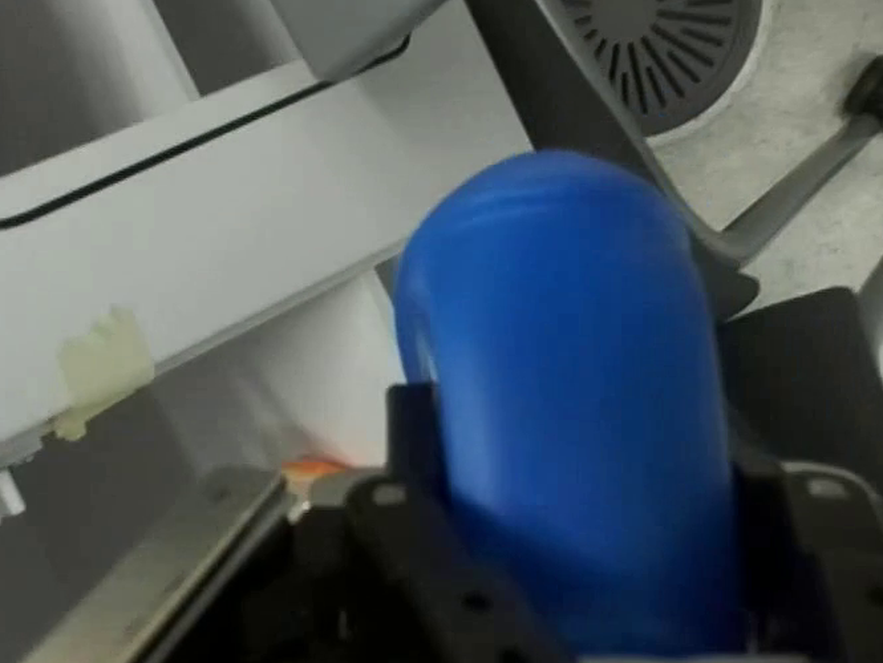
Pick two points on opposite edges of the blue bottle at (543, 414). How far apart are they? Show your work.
Real size ≈ 4.1 cm
Edge pixels: (438, 429), (721, 390)
Size in the image = sqrt((721 - 438)^2 + (429 - 390)^2) = 286 px
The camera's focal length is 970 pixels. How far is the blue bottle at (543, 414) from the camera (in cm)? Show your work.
Depth = focal length * real size / size in the image = 970 * 4.1 / 286 = 13.9 cm
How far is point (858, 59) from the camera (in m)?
0.753
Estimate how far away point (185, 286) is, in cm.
24.9
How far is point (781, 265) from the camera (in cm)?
83.3
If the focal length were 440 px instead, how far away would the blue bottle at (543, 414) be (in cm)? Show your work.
Depth = focal length * real size / size in the image = 440 * 4.1 / 286 = 6.3 cm
